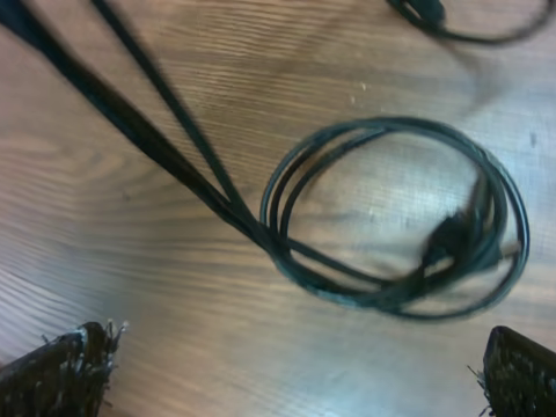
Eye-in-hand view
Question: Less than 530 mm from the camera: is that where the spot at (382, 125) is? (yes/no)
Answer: yes

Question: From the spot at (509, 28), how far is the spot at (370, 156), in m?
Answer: about 0.108 m

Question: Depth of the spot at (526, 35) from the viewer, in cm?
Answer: about 20.3 cm

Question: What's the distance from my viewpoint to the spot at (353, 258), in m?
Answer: about 0.231 m

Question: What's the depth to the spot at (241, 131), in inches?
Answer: about 10.6 in

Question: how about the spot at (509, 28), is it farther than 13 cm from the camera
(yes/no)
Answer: yes

